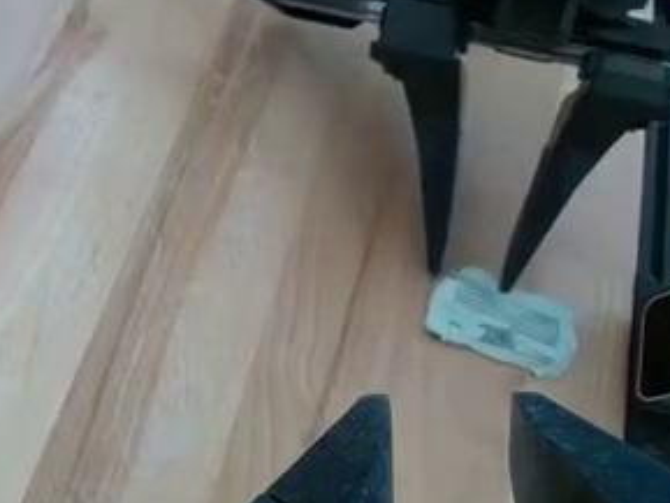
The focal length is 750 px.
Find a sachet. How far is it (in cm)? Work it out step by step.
Location: (506, 325)
Endpoints: (489, 359), (514, 293)
Apparent size = √((514 - 489)² + (359 - 293)²) = 71 px
Physical size ≈ 2.6 cm
Depth = focal length · physical size / apparent size = 750 · 2.6 / 71 = 27.5 cm
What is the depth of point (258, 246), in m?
0.241
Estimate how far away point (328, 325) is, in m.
0.240
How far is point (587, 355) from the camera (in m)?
0.276
